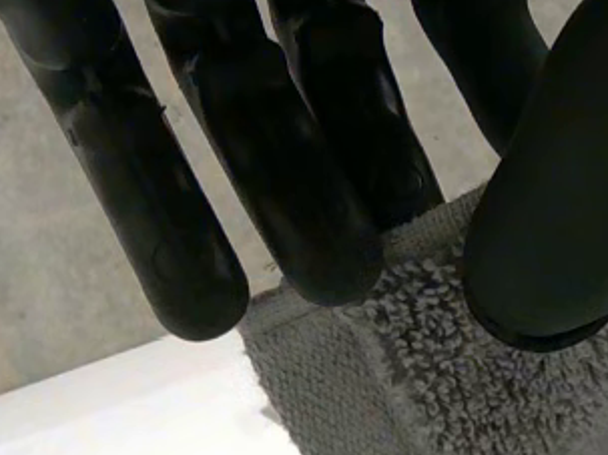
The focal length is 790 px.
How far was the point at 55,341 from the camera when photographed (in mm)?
674

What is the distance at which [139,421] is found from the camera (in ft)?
1.536

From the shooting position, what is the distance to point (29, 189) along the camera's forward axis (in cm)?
65.9

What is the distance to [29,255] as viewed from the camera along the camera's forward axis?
0.664 m

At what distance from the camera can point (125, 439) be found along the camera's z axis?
44.8cm

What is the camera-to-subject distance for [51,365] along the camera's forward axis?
2.211ft

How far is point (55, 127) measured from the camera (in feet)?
2.154

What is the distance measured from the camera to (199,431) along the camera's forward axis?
1.368ft

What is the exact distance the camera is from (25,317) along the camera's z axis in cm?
66.9
